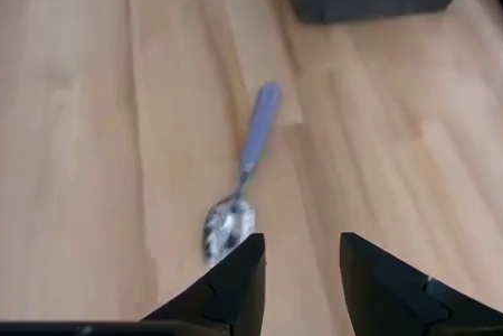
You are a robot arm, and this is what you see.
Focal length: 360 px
tcp to the handle seen at (269, 93) along the approach axis, how far
[meters] Answer in JSON. Answer: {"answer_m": 0.220}
What side-to-side motion aligns the claw with the handle seen at (269, 93) (meters)? Answer in JSON. Positive means right. Answer: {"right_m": -0.015}
